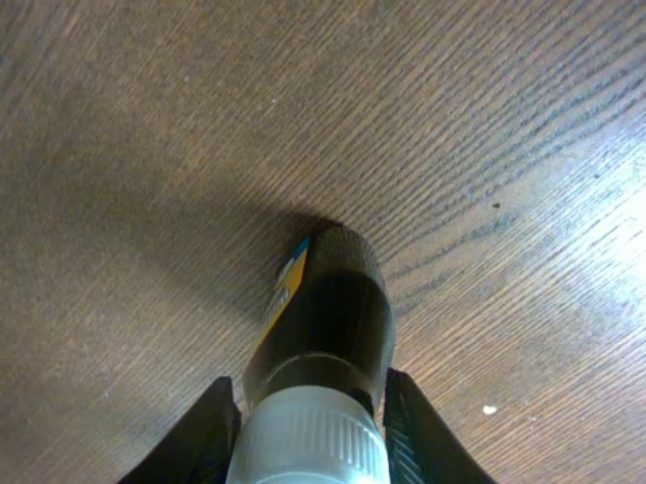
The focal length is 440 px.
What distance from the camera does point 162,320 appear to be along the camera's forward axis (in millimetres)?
188

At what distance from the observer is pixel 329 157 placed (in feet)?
0.54

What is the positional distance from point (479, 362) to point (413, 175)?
86 mm

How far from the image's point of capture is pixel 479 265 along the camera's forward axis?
0.18 metres

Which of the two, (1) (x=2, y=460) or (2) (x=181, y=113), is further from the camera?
(1) (x=2, y=460)

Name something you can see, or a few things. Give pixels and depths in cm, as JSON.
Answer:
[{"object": "white ribbed cap", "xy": [303, 437], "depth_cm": 7.2}, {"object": "dark bottle", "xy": [329, 303], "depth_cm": 11.1}]

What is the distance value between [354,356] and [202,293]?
10.3 cm

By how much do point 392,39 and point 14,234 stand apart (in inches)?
6.77

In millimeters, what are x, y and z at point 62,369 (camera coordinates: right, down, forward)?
(-123, 60, 197)

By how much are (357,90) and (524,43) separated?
0.06 m

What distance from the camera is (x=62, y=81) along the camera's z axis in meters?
0.16

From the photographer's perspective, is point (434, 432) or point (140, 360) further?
point (140, 360)

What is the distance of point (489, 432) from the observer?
0.20m

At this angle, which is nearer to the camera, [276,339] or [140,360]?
[276,339]

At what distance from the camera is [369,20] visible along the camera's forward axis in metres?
0.15

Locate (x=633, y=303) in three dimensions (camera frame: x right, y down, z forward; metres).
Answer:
(0.121, 0.024, 0.179)

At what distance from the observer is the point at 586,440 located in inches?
7.85

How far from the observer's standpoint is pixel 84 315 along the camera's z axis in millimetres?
188
